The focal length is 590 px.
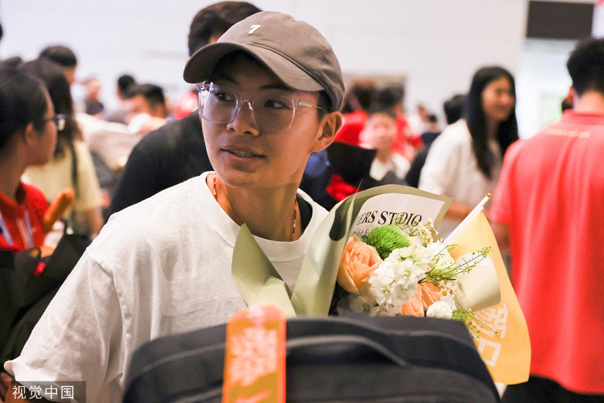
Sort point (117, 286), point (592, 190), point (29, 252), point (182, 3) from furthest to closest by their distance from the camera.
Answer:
point (182, 3) → point (592, 190) → point (29, 252) → point (117, 286)

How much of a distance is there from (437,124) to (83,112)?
5.07 metres

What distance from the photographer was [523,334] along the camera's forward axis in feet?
3.68

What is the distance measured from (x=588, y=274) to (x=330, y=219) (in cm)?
154

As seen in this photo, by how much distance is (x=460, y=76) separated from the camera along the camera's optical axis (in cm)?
986

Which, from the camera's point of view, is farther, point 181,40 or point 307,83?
point 181,40

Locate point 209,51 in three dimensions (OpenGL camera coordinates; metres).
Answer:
(-0.16, 0.26, -1.02)

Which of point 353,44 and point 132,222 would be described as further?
point 353,44

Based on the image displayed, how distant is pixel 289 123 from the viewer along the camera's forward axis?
3.58ft

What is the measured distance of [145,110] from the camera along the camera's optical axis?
4.83 meters

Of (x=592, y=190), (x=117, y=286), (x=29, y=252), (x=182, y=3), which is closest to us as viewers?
(x=117, y=286)

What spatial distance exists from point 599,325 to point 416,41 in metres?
8.35

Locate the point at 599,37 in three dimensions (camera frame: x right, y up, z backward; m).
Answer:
(1.16, 0.64, -2.29)

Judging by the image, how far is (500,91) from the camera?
3156 millimetres

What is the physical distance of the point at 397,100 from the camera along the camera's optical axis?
4.73 m

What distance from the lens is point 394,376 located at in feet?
2.31

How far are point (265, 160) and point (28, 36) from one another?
9.51 metres

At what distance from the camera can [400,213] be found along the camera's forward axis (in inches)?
43.3

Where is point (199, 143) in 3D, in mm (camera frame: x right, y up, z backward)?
(-316, 180, -1810)

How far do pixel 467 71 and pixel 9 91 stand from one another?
29.1ft

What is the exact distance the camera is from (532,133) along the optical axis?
1023cm

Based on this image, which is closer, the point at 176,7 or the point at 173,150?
the point at 173,150

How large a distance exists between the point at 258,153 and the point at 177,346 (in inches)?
17.5
